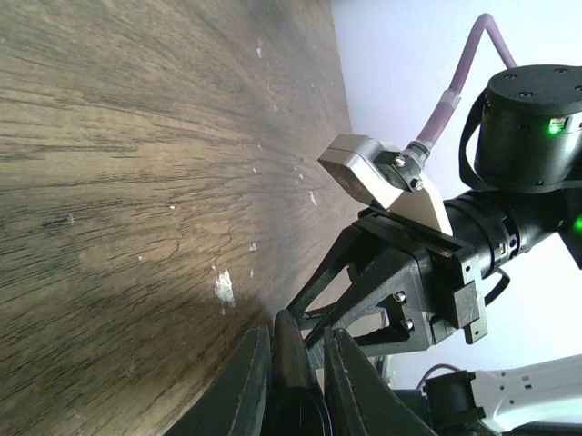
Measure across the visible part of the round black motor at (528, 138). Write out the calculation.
Physical size: about 7.8 cm
Opposite edges: (528, 65), (528, 193)
Size in the image = 193 - 65 = 128 px
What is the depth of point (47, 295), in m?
0.092
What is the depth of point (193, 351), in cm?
14.5
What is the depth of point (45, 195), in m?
0.095
